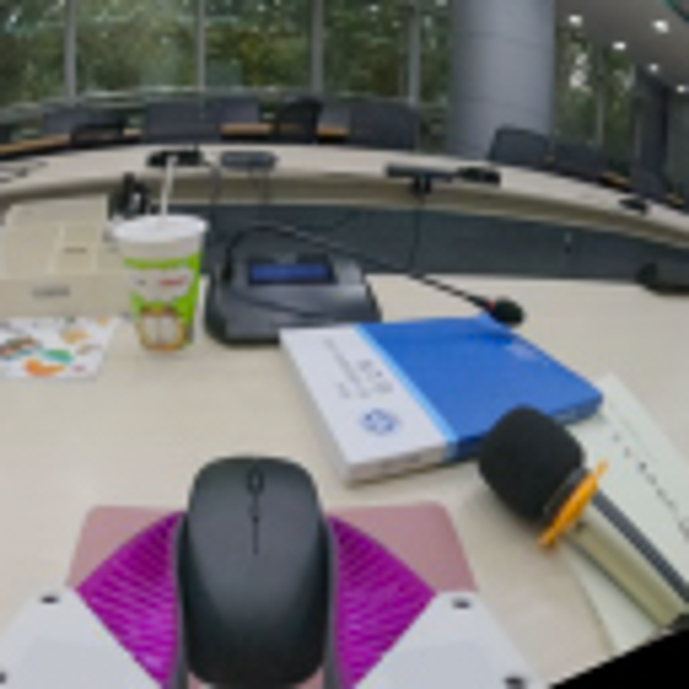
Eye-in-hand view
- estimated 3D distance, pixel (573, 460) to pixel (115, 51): 5364 millimetres.
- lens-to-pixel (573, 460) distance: 294 millimetres.
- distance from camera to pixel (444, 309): 651 millimetres.
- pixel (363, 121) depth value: 3239 millimetres.
